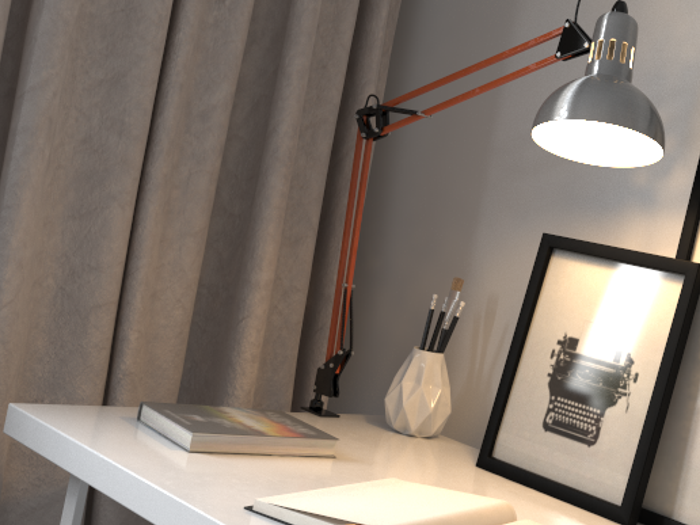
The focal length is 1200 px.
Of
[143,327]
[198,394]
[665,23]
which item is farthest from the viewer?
[198,394]

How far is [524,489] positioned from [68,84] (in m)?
0.82

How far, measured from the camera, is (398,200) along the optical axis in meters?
2.03

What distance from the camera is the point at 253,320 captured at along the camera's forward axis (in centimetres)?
184

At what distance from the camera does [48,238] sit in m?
1.70

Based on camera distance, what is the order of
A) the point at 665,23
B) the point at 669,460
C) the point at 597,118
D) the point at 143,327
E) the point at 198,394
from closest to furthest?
the point at 597,118, the point at 669,460, the point at 665,23, the point at 143,327, the point at 198,394

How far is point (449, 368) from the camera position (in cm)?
190

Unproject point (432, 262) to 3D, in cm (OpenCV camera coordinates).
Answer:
(13, 0, 196)

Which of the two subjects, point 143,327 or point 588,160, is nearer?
point 588,160

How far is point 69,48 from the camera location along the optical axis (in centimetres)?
162

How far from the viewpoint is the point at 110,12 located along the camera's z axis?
1702mm

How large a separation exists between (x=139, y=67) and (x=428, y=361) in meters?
0.59

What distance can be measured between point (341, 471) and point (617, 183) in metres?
0.58

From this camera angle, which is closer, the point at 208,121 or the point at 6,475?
the point at 6,475

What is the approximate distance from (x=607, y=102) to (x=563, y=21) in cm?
45

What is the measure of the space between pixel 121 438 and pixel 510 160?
29.6 inches

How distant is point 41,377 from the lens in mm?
1710

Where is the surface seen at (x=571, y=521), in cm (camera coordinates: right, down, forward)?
(26, 31, 143)

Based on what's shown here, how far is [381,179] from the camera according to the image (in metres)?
2.07

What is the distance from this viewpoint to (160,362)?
181 centimetres

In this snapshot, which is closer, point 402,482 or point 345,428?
point 402,482

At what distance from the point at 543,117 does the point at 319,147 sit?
582mm

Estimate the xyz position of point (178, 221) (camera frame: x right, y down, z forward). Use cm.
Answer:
(-25, -6, 180)
